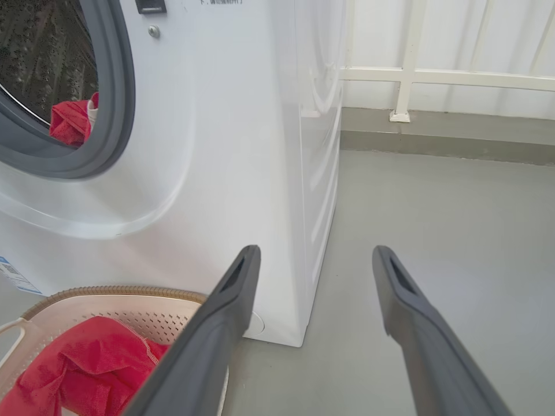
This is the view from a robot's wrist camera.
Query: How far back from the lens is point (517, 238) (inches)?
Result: Roughly 22.2 in.
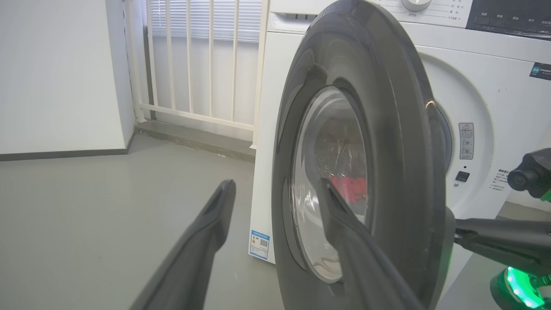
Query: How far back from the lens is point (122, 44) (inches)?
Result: Roughly 50.6 in.
